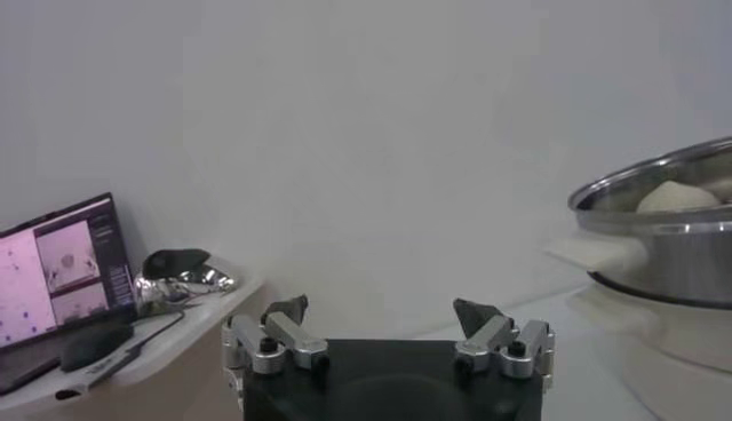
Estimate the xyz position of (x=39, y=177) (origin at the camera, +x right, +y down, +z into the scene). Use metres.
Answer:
(-0.725, -0.076, 0.823)

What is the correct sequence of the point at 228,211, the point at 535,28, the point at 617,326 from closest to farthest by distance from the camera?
the point at 617,326
the point at 535,28
the point at 228,211

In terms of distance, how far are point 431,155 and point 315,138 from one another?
0.224 meters

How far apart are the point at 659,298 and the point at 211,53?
0.793m

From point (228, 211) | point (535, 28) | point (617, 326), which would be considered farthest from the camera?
point (228, 211)

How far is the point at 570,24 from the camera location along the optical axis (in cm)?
64.0

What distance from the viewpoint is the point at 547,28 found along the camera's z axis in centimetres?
64.6

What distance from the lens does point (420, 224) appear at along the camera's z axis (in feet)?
2.347

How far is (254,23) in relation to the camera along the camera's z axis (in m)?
0.715

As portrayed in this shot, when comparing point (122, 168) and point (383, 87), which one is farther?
point (122, 168)

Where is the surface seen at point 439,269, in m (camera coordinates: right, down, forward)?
(0.138, 0.109, 0.721)

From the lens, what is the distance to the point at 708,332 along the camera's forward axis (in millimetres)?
278

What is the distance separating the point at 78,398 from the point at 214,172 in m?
0.455

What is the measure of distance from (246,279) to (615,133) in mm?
740

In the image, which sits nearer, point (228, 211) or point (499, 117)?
point (499, 117)

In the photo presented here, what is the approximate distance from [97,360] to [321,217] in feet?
1.345

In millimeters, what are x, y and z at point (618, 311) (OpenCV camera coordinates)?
(221, 88, 329)

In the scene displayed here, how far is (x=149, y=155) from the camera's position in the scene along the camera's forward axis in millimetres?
777

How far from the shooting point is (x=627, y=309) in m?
0.323

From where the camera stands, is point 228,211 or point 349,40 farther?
point 228,211

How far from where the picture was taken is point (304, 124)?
72.3 cm

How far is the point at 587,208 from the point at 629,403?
0.690ft

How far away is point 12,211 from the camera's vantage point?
84.3cm
